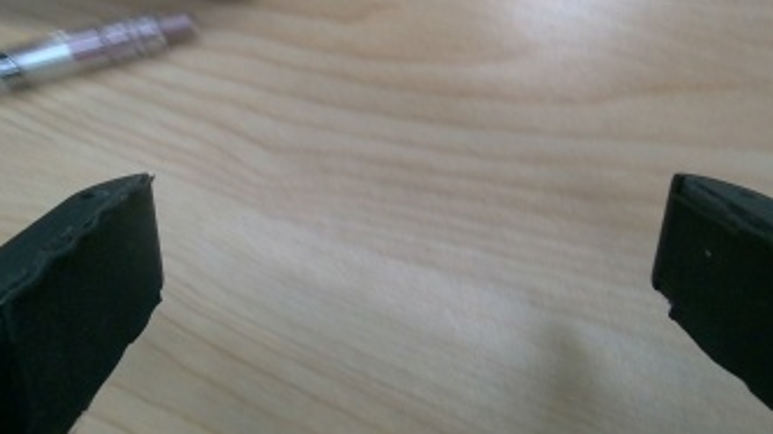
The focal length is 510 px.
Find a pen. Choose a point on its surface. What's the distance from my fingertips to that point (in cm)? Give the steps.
Where the fingertips would meet: at (403, 187), depth ≈ 11.2 cm
Pen: at (24, 63), depth ≈ 15.2 cm
Ahead = object depth - fingertip depth = 15.2 - 11.2 = 4.0 cm
Right of the fingertips ≈ -11.1 cm
Down from the fingertips ≈ -3.5 cm
Straight-line distance = sqrt(ahead^2 + right^2 + down^2) = sqrt(4.0^2 + (-11.1)^2 + (-3.5)^2) = 12.3 cm
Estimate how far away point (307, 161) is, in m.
0.140
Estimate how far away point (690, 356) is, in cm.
11.2
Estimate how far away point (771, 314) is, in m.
0.064
